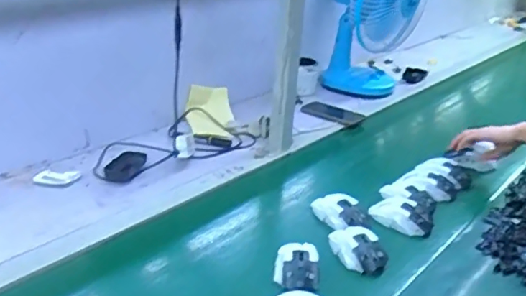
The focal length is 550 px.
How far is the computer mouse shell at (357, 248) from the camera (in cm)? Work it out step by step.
Opposite edges: (332, 251), (385, 251)
True span ≈ 8.5 cm
Span in pixels = 385 - 332 = 53 px
Depth = focal length · true span / span in pixels = 550 · 8.5 / 53 = 88.2 cm
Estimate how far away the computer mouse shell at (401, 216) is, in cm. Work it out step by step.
Opposite edges: (368, 208), (431, 229)
True span ≈ 11.8 cm
Span in pixels = √((431 - 368)² + (229 - 208)²) = 66 px
Depth = focal length · true span / span in pixels = 550 · 11.8 / 66 = 98.3 cm
